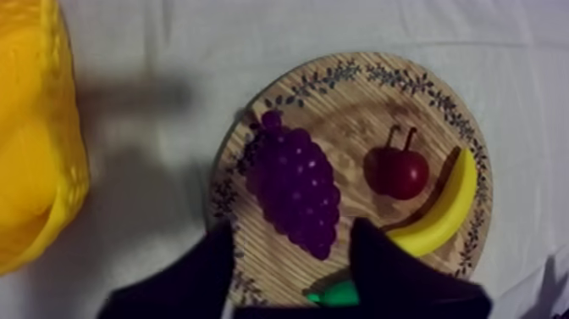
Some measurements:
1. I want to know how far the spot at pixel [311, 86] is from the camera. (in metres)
approx. 0.295m
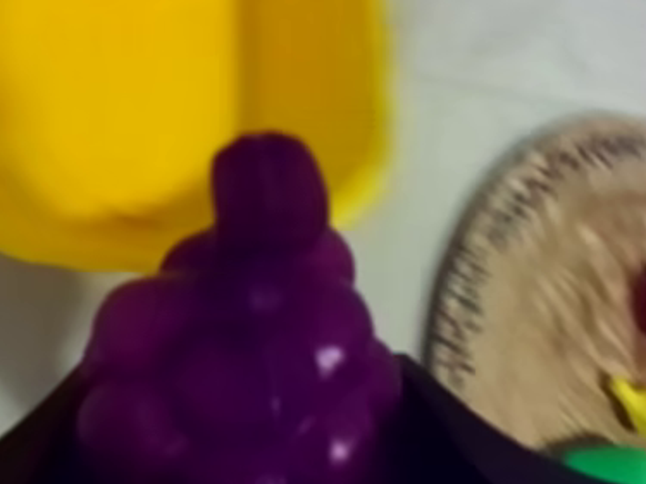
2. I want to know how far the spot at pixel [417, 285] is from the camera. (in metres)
approx. 0.378m
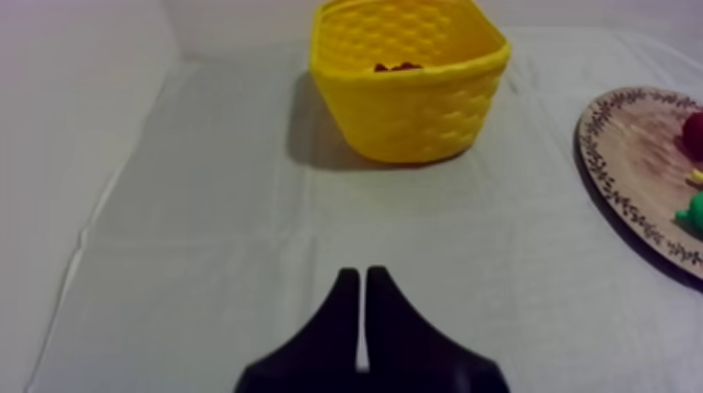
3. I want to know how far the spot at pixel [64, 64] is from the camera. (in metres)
approx. 0.376m
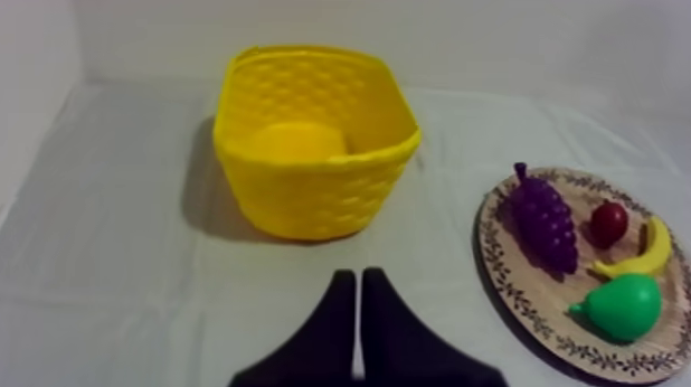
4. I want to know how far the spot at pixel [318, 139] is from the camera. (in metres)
approx. 0.559m
